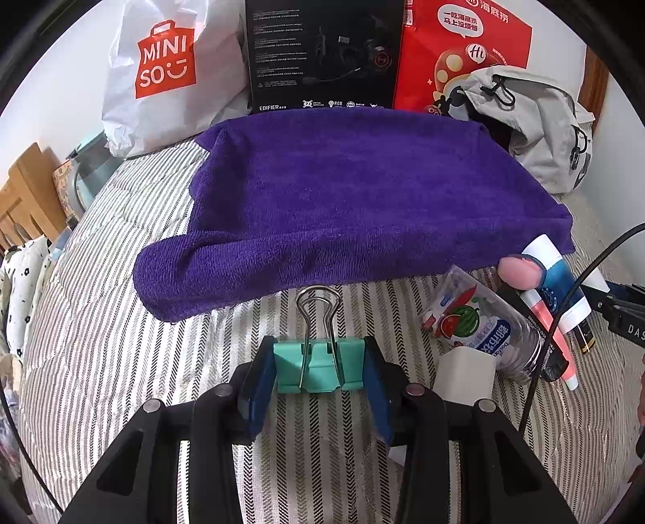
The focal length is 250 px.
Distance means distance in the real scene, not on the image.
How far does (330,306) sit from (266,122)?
0.217 meters

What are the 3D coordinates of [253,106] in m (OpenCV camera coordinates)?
(-0.096, -0.256, 0.292)

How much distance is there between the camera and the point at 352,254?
12.6 centimetres

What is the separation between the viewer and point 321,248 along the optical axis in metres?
0.122

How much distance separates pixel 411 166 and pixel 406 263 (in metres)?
0.139

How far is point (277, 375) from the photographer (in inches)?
4.33

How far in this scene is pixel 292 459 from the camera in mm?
93

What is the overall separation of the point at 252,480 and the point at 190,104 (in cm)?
37.3

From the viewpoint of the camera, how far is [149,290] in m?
0.107

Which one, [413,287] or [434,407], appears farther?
[413,287]

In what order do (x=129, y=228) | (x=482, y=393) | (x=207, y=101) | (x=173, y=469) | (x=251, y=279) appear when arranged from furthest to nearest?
(x=207, y=101) > (x=129, y=228) > (x=251, y=279) > (x=482, y=393) > (x=173, y=469)

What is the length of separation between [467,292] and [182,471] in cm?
17.1

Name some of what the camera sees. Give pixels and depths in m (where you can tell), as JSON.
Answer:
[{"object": "red box", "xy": [456, 53]}, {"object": "clip", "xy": [319, 369], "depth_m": 0.108}, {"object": "purple towel", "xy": [355, 202], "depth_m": 0.184}, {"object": "black box", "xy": [323, 57]}, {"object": "Miniso bag", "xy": [169, 73]}, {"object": "white cube", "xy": [464, 377], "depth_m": 0.090}]

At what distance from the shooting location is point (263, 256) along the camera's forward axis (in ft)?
0.381

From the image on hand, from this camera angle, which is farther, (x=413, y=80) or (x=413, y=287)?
(x=413, y=80)

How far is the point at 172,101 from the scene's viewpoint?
0.684 feet

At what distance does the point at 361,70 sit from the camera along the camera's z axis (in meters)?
0.250

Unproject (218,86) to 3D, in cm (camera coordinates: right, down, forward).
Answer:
(-13.2, -25.3, 23.0)
